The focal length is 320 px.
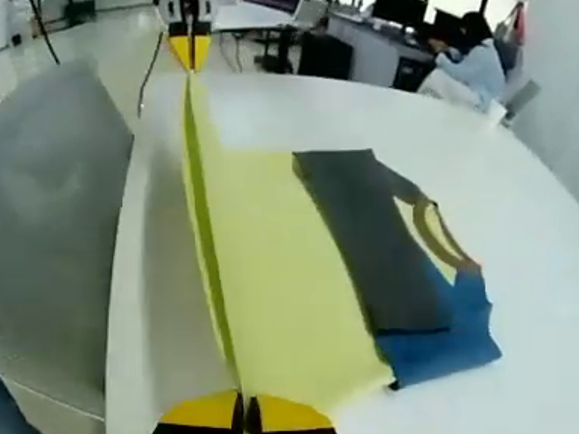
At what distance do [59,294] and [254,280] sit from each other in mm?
181

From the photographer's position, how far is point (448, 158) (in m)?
0.61

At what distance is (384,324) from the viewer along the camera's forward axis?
0.29 meters

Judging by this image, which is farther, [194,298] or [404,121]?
[404,121]

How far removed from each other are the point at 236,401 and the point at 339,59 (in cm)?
292.3

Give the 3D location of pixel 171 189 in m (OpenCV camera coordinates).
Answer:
(-0.146, -0.036, 0.380)

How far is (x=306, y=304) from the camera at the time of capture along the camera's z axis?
294 mm

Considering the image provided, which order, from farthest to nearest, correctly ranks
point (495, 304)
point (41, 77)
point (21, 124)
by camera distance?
point (495, 304) > point (41, 77) > point (21, 124)

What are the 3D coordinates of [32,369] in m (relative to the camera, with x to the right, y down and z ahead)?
(-0.165, 0.098, 0.141)

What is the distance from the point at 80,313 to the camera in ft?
0.73

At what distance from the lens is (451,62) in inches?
71.75

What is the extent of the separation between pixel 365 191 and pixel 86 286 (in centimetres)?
36.1

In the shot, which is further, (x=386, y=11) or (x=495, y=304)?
(x=386, y=11)

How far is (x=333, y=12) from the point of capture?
2617mm

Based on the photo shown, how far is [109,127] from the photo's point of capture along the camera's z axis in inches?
15.83

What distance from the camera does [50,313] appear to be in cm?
18.9

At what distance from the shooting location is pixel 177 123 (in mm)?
510

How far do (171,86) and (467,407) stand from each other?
29.68 inches

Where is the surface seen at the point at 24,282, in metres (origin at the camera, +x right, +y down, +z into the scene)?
(-0.195, 0.045, 0.175)

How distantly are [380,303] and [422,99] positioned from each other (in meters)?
0.82

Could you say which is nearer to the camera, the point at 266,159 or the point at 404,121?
the point at 266,159

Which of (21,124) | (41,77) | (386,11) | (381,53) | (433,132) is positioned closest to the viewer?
(21,124)

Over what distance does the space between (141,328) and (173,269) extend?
0.230ft
